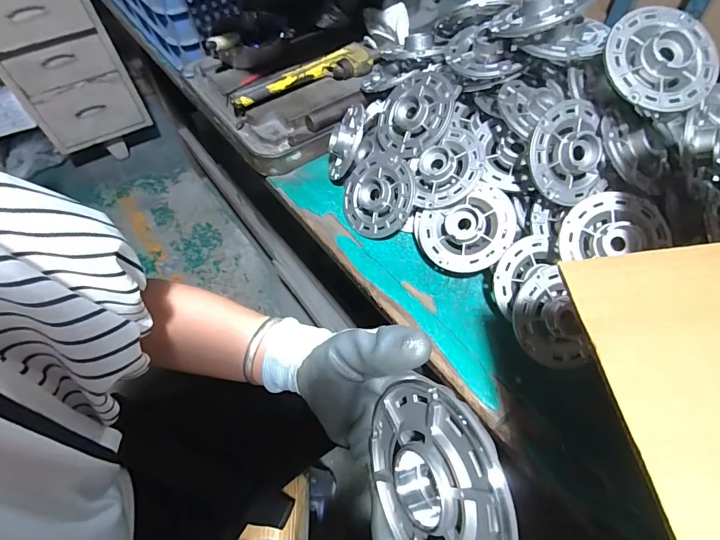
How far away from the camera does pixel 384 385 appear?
0.26 metres

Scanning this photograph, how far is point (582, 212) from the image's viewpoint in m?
0.42

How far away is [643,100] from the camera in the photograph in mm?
389

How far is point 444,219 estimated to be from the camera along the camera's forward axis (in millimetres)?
484

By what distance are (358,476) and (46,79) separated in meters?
1.61

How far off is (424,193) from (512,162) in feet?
0.36

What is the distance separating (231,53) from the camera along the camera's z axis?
0.63 m

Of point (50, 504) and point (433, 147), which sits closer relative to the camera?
point (50, 504)

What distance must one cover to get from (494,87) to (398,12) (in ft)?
0.98

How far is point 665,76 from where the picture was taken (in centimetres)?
39.0

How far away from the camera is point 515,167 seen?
0.48m

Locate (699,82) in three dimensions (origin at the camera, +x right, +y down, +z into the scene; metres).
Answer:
(0.335, -0.185, 0.392)

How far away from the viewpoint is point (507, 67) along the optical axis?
18.39 inches

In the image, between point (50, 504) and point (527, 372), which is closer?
point (50, 504)

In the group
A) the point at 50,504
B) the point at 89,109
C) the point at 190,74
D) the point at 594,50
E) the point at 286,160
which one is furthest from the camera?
the point at 89,109

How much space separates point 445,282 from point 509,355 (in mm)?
114

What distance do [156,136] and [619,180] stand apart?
6.093 feet

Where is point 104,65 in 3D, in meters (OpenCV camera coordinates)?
(-0.890, -0.713, 1.360)

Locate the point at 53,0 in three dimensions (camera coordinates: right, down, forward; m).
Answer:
(-0.934, -0.821, 1.190)

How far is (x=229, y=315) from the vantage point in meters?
0.33

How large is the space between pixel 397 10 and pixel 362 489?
1034mm

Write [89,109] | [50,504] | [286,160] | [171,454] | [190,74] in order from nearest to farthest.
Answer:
[50,504] < [171,454] < [286,160] < [190,74] < [89,109]

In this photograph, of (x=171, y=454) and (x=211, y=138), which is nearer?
(x=171, y=454)
